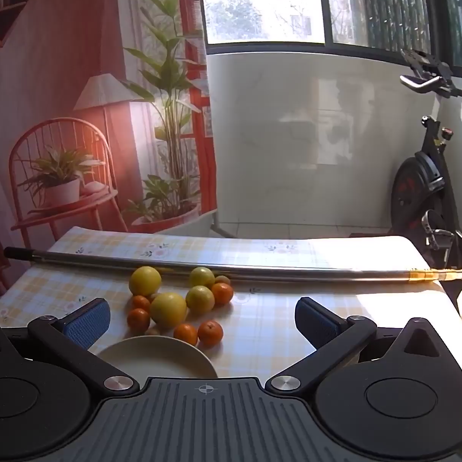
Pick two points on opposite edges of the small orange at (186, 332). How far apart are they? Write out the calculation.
Real span: about 3.5 cm
Edge pixels: (175, 328), (197, 337)
Span in the image = sqrt((197 - 175)^2 + (337 - 328)^2) = 24 px
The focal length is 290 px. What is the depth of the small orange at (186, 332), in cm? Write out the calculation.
Depth = focal length * real span / span in the image = 290 * 3.5 / 24 = 42.3 cm
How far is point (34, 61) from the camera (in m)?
0.74
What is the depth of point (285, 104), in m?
1.32
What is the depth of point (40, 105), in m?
0.82
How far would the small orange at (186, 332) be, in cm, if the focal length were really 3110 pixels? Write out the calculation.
Depth = focal length * real span / span in the image = 3110 * 3.5 / 24 = 453.5 cm
